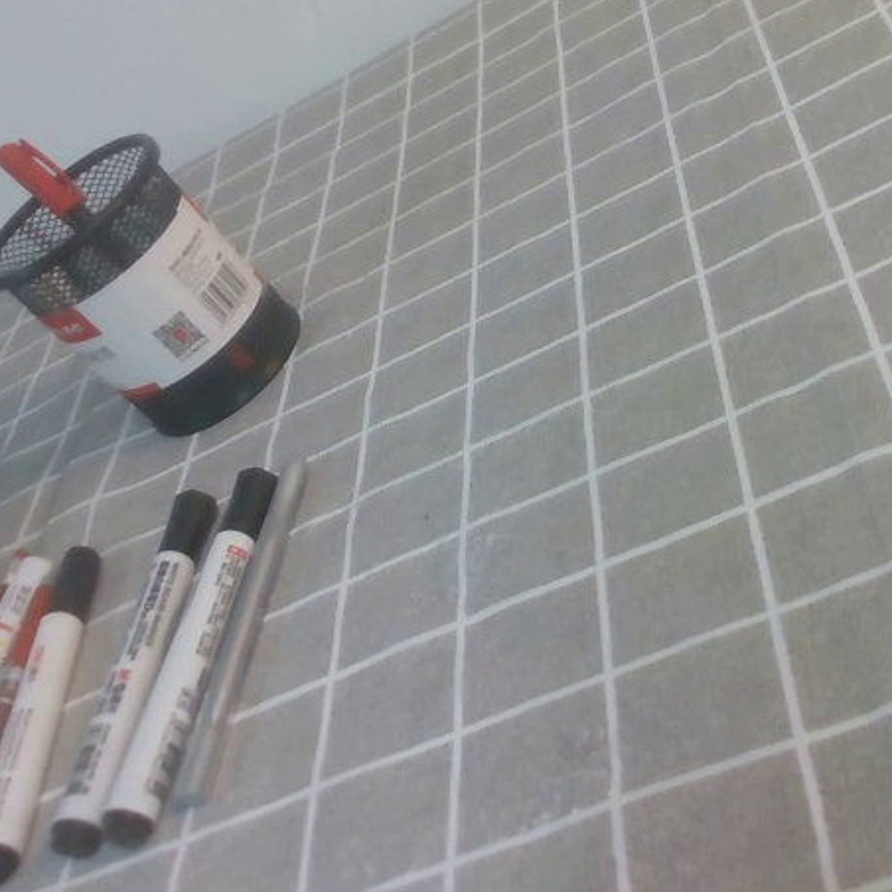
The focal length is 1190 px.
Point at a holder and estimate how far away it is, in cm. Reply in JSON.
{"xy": [147, 285], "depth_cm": 48.1}
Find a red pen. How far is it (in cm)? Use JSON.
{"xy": [42, 174], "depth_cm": 48.0}
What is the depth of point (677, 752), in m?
0.29
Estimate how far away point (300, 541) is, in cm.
43.2
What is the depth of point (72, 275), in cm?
46.9
